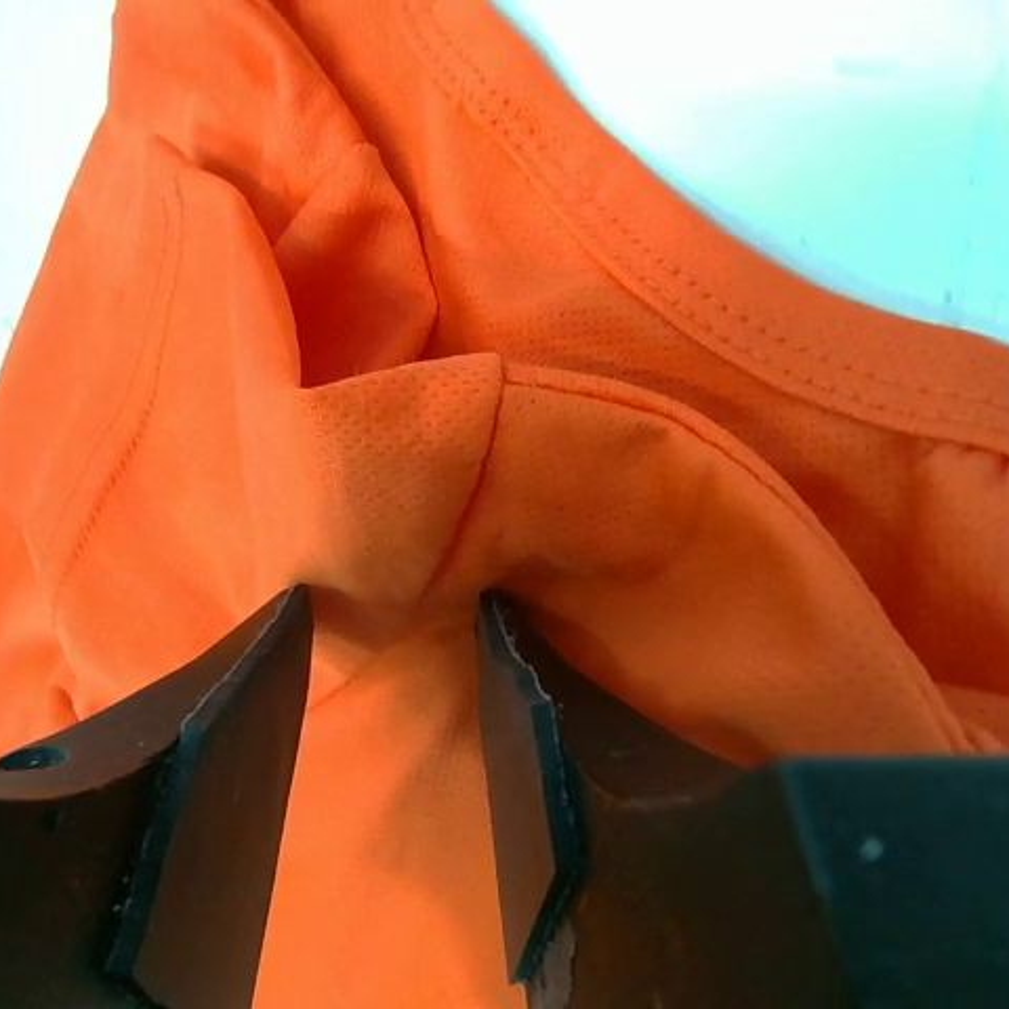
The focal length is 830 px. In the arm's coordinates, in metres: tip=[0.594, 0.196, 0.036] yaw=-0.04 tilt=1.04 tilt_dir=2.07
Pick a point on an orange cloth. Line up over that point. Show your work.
Orange cloth: pixel (375, 337)
Going straight down, the gripper lands at: (394, 608)
Offset right in the picture ≈ -0.005 m
Offset up in the picture ≈ 0.049 m
Picture right, in the arm's axes = (cos(yaw), sin(yaw)) = (cos(-0.04), sin(-0.04)) = (0.999, -0.040)
Picture up, in the arm's axes = (-sin(yaw), cos(yaw)) = (0.040, 0.999)
Move = offset right · picture right + offset up · picture up = -0.005 · (0.999, -0.040) + 0.049 · (0.040, 0.999) = (-0.003, 0.049) m
New position = tip + move = (0.594, 0.196) + (-0.003, 0.049) = (0.591, 0.245) m
Length of the move = √((-0.003)² + 0.049²) = 0.049 m
Lined up already (within 0.02 m)? 0.049 ≥ 0.02, so no
